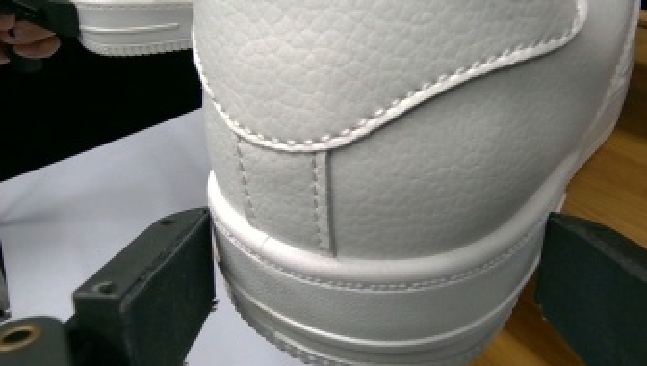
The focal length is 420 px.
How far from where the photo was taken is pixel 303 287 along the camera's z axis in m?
0.078

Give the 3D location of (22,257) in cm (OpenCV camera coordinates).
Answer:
(-31.6, 7.8, 44.2)

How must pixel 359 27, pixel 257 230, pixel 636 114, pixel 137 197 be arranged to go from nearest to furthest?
1. pixel 359 27
2. pixel 257 230
3. pixel 636 114
4. pixel 137 197

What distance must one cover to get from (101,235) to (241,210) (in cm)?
43.9

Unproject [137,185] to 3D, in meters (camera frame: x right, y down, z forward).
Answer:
(-0.228, 0.004, 0.520)

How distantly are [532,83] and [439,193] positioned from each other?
21mm

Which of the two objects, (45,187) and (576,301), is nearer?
(576,301)

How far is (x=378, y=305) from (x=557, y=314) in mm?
42

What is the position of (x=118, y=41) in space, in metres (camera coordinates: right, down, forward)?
(-0.140, -0.097, 0.293)

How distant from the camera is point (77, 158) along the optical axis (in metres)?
0.588

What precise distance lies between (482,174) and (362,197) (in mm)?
19

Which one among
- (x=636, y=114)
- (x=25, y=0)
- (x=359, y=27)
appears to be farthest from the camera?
(x=25, y=0)

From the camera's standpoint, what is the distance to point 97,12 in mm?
282

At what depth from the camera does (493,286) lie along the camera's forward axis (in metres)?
0.082

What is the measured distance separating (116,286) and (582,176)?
170mm

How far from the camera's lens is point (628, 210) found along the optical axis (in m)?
0.146

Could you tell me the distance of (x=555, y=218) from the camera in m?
0.088

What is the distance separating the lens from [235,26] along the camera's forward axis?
0.079 m

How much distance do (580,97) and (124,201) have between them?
0.515m

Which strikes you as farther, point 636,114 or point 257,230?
point 636,114

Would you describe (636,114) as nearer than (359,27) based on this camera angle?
No

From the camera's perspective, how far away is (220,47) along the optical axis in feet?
0.225

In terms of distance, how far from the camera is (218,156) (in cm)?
8.2
